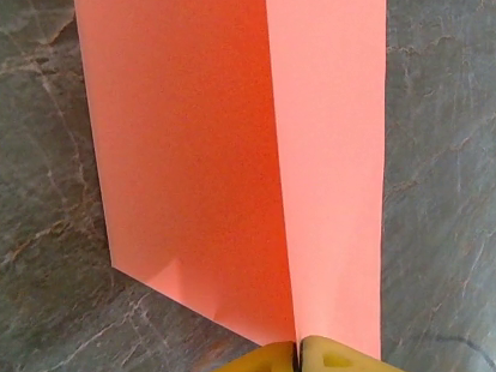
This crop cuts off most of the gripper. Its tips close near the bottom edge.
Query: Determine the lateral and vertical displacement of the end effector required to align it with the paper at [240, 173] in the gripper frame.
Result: left: 0.5 inches and up: 1.5 inches
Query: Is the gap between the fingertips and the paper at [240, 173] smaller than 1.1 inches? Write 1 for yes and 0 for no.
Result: 0
